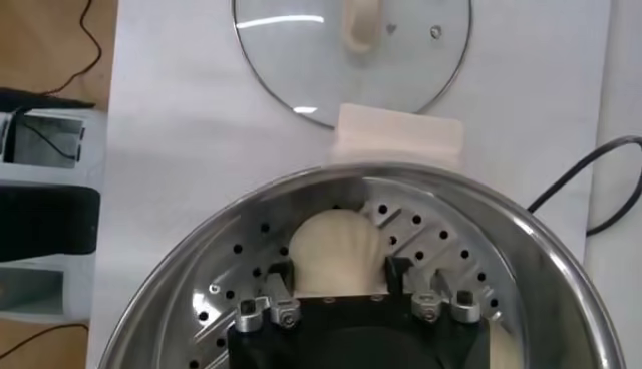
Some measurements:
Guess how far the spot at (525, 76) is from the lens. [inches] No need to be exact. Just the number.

16

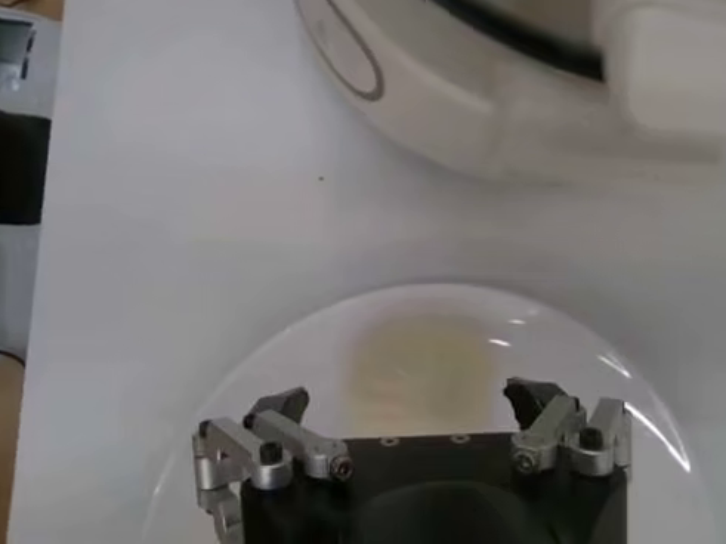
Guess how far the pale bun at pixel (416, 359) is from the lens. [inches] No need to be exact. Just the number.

11

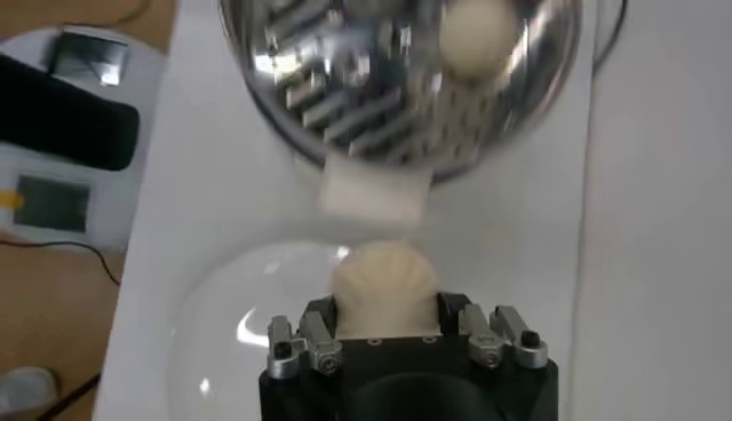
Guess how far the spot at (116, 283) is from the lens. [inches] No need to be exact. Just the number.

41

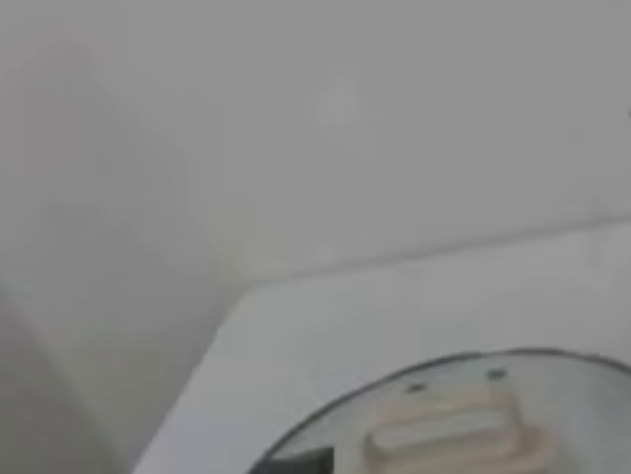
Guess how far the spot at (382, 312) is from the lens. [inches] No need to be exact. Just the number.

27

